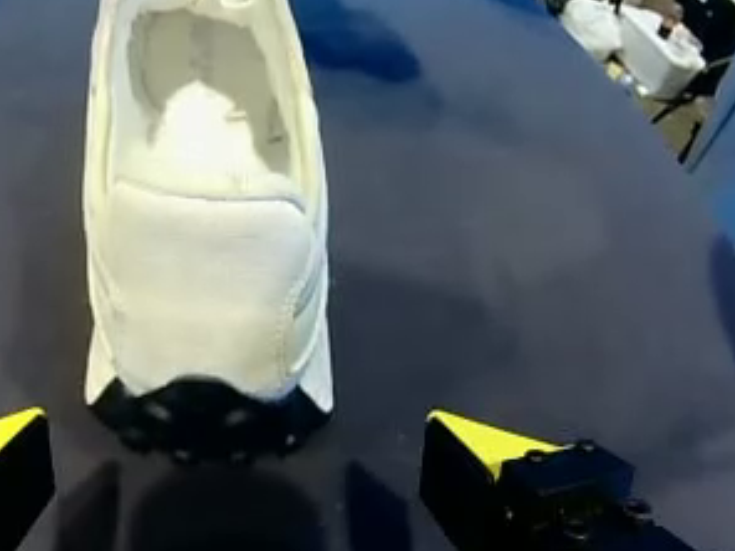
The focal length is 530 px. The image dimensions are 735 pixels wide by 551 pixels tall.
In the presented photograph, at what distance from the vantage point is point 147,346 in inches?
4.20

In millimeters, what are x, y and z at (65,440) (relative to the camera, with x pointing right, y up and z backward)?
(-108, -65, -166)

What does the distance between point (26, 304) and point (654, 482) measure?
11.74 inches

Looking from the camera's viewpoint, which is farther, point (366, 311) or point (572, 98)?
point (572, 98)

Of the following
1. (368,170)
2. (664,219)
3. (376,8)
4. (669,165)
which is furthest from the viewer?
(376,8)

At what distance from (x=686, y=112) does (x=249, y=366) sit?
2626mm

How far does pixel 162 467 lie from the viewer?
0.563 ft

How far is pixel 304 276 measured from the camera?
0.336ft

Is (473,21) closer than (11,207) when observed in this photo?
No

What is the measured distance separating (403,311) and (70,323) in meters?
0.142

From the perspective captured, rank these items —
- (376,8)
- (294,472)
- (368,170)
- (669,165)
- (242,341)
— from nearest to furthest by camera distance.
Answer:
(242,341)
(294,472)
(368,170)
(669,165)
(376,8)

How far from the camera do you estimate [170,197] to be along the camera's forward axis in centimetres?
8.7

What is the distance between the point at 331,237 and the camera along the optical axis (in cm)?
24.5

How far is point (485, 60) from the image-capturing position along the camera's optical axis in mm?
366

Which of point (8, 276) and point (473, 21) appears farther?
point (473, 21)

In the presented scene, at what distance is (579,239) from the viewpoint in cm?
28.2

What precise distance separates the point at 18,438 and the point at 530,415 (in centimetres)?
19.5

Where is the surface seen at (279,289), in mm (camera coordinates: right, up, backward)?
(-17, -3, -100)

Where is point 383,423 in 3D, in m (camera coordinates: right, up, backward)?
(0.008, -0.058, -0.202)

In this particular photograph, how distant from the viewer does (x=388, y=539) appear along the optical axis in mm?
178

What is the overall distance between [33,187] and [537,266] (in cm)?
26.1

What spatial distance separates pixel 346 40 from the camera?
1.124 ft

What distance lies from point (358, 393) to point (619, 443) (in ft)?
0.423
